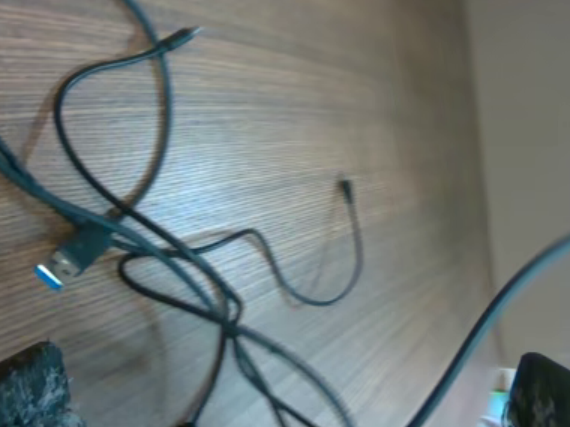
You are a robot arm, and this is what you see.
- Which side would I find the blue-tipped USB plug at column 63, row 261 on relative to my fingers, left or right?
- left
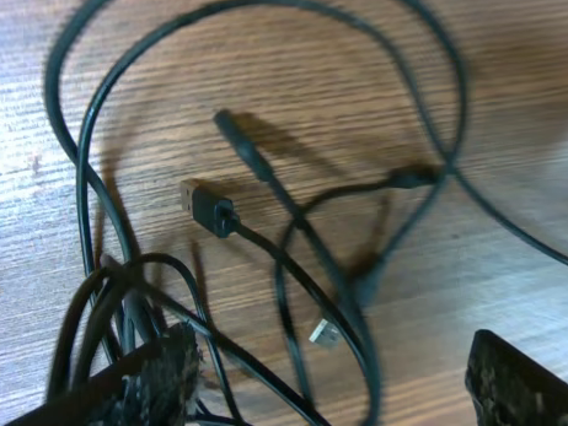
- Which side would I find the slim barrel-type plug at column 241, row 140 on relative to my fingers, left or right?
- left
